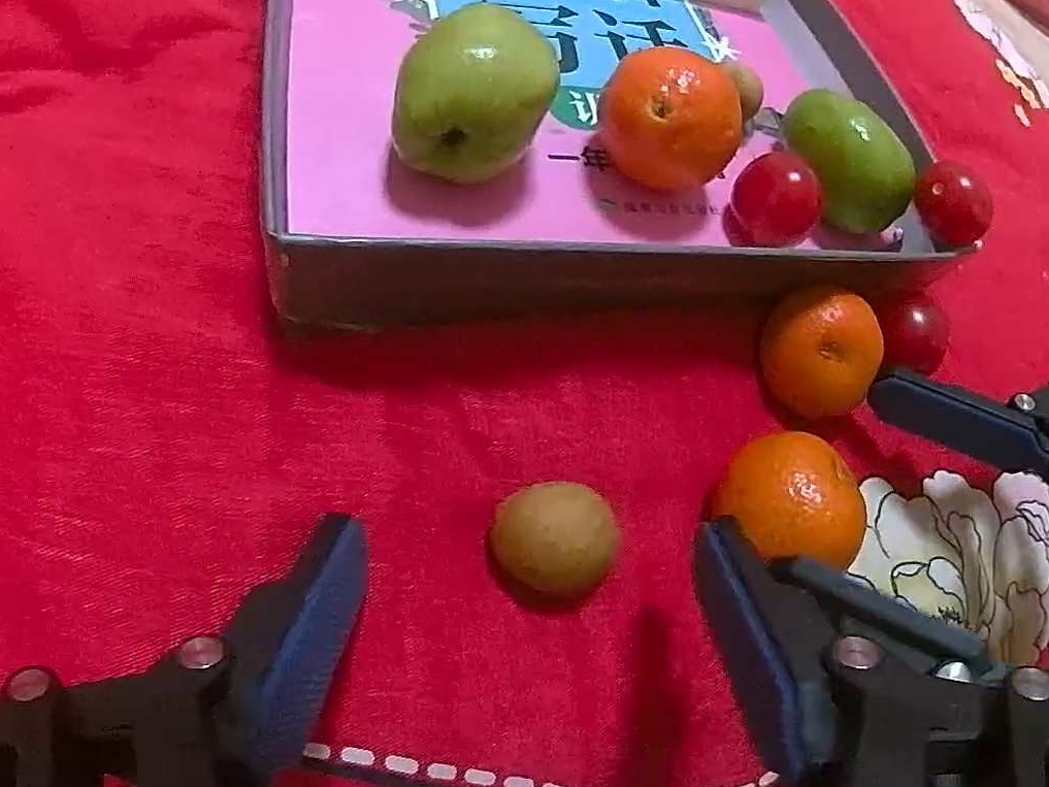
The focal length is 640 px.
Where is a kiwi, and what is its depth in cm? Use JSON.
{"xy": [554, 539], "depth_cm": 12.6}
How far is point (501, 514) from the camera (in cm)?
13.2
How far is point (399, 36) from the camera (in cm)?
18.1
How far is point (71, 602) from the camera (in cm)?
9.9
